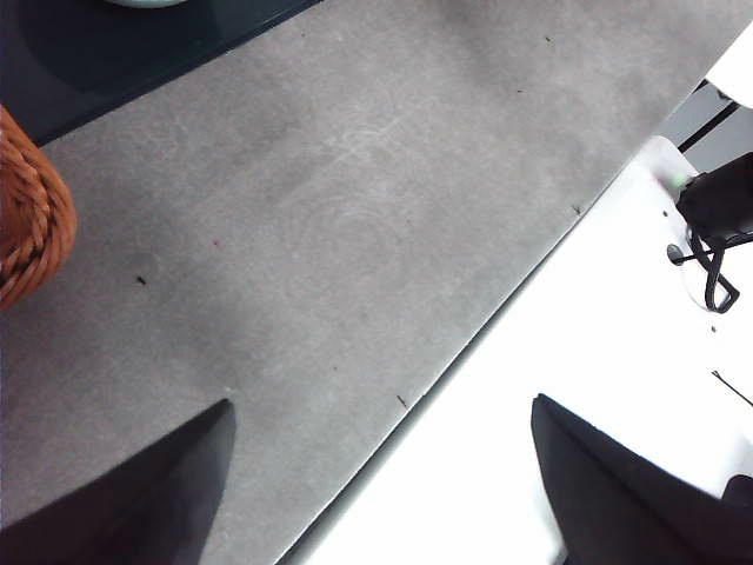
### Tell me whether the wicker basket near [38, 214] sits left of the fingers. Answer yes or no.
yes

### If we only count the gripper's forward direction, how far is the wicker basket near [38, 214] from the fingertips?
9.8 centimeters

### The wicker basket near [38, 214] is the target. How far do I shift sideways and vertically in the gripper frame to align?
13.5 centimeters to the left, 2.3 centimeters up

